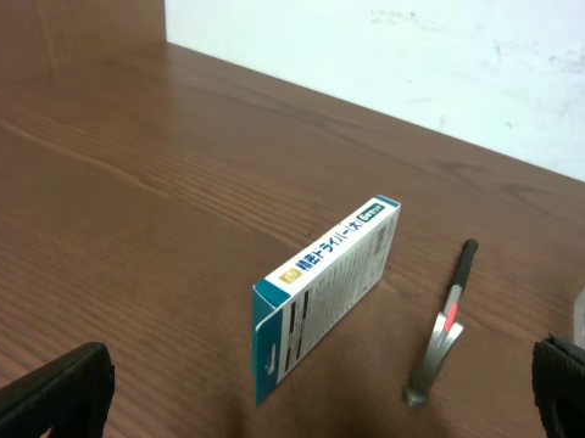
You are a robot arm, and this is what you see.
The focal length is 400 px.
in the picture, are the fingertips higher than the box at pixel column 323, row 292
No.
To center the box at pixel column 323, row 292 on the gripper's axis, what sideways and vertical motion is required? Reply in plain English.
Move the gripper 0.7 centimeters left and 7.3 centimeters down.
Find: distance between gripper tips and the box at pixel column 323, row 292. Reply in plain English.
The fingertips are 14.6 centimeters from the box.
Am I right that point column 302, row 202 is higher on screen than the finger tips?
Yes.
